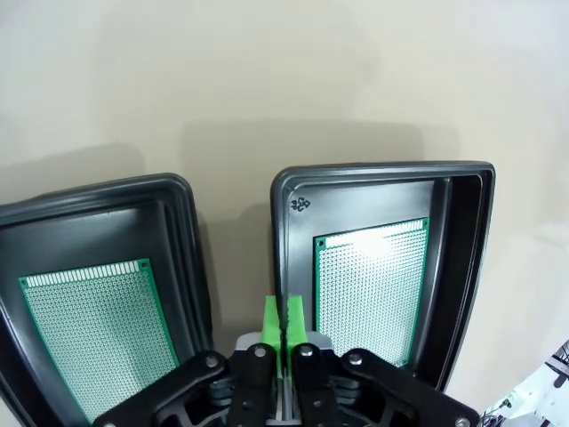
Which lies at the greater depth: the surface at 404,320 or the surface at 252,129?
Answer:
the surface at 404,320
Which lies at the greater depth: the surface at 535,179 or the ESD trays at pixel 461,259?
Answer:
the surface at 535,179
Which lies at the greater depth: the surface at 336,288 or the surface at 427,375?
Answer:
the surface at 427,375
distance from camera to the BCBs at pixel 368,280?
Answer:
17.1 cm
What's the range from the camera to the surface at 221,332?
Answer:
17.2 cm
